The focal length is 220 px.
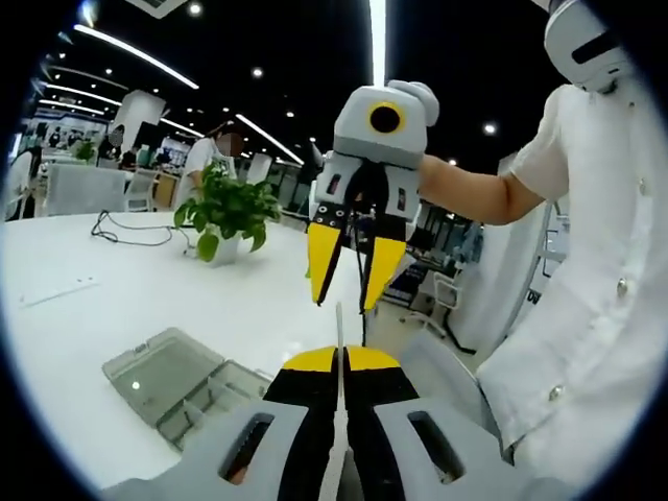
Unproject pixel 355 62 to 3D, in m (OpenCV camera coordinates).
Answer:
(0.222, -2.538, 2.177)

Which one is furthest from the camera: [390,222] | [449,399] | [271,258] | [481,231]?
[481,231]

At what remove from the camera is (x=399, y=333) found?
2145 mm

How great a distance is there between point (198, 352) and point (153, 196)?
470.2 centimetres

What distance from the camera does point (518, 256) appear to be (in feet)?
5.429

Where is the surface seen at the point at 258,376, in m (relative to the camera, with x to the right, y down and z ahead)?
(-0.108, 0.170, 0.244)

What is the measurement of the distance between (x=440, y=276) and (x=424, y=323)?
2.278 feet

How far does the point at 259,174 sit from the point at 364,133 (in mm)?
5442

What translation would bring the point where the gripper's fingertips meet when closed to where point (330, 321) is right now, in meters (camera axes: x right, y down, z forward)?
(-0.026, 0.133, 0.442)

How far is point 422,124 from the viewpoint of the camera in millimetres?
145

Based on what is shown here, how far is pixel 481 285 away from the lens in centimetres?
212.4

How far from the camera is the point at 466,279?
2514mm

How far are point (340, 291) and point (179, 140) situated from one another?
231.96 inches

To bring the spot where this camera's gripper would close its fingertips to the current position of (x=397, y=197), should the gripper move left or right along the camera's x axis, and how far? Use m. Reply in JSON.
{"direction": "right", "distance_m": 0.040}

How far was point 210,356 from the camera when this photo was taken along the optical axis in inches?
9.86

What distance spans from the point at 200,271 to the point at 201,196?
0.241 metres

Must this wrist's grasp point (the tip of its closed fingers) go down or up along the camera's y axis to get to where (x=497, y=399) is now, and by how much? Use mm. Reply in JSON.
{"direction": "down", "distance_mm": 87}

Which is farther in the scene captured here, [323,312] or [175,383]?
[323,312]

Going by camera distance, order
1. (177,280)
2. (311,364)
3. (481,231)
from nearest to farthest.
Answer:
(311,364) < (177,280) < (481,231)

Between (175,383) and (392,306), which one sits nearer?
(175,383)

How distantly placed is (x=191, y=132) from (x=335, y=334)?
6181mm

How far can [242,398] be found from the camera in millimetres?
233

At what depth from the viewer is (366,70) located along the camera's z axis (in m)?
2.295

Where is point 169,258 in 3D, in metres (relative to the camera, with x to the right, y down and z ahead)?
(-0.515, 0.028, 0.524)

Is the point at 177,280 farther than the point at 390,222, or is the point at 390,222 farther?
the point at 177,280

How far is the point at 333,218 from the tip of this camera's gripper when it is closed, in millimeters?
85

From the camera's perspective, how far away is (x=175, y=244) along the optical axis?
631 mm
